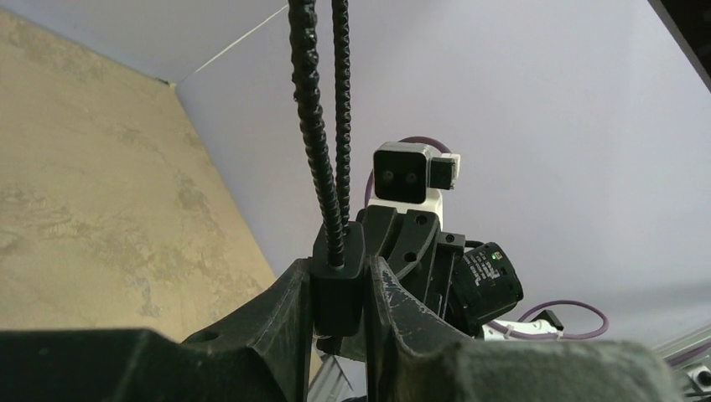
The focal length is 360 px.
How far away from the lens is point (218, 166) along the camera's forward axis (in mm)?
822

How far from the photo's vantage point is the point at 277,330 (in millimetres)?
78

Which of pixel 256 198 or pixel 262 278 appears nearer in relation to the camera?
pixel 262 278

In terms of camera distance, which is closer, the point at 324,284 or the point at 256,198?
the point at 324,284

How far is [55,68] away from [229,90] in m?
0.358

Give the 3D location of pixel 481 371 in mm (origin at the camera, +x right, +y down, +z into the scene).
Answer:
(10, 14, 31)

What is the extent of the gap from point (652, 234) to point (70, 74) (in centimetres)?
104.6

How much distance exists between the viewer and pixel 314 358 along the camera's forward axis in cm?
75.7

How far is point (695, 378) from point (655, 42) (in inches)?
24.90

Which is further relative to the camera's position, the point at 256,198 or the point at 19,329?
the point at 256,198

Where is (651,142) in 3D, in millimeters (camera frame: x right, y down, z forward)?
(558, -119, 685)

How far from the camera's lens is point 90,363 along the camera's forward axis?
0.103ft

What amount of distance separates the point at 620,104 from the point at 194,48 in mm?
888

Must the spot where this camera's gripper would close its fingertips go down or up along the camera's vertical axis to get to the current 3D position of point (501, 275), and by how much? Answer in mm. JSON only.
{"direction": "down", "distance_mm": 33}

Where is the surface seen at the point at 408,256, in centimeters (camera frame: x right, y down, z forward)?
(2.9, 3.2, 22.1)

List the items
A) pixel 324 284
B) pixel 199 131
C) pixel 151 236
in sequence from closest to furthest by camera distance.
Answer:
pixel 324 284, pixel 151 236, pixel 199 131

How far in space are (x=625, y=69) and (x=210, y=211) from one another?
2.779ft

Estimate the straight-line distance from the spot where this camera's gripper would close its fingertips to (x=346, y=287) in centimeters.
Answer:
2.7

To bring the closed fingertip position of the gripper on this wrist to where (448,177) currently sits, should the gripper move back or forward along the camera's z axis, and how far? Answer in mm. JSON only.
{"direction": "forward", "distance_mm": 122}

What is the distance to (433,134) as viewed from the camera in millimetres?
758

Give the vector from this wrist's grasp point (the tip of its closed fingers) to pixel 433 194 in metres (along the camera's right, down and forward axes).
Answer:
(0.064, -0.032, 0.128)

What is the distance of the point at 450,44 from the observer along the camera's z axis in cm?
74.8

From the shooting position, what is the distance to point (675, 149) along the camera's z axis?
0.678 meters

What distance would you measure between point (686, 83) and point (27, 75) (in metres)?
1.068

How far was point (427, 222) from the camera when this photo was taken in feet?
0.785

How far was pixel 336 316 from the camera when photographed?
12.8 centimetres

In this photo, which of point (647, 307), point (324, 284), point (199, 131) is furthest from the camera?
point (199, 131)
